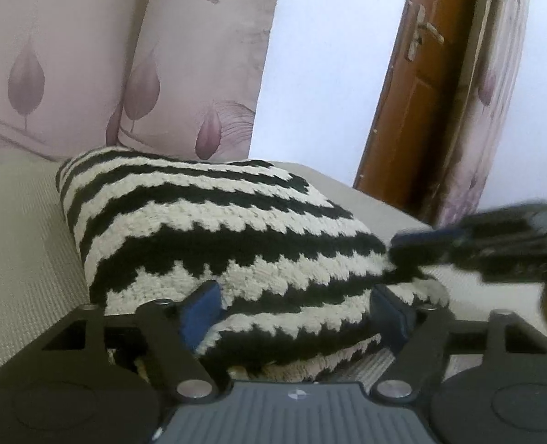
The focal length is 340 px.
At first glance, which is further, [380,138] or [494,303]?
[380,138]

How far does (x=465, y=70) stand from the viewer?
100.4 centimetres

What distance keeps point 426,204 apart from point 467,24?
71.9cm

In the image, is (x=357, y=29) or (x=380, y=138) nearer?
(x=357, y=29)

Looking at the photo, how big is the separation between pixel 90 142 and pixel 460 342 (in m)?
0.464

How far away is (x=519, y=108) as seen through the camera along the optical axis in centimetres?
116.1

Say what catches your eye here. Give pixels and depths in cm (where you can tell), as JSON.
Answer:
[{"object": "black-and-white zigzag knit garment", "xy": [227, 242]}, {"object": "brown wooden door", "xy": [419, 55], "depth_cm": 84.8}]

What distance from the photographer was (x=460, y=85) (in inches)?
40.61

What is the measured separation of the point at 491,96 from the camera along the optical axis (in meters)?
1.030

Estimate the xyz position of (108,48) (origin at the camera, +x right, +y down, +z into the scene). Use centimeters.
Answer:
(-21.5, -21.8, 35.5)

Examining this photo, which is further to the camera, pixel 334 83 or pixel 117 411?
pixel 334 83

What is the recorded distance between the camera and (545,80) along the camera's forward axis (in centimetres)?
104.9

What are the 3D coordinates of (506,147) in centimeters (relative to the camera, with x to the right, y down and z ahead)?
(104.7, -33.2, 124.3)

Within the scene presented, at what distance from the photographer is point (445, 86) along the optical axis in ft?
3.396

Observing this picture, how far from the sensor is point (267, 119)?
0.607 metres

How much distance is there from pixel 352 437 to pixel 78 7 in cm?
46.2

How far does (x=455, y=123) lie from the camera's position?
1055 mm

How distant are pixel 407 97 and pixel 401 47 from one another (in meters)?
0.172
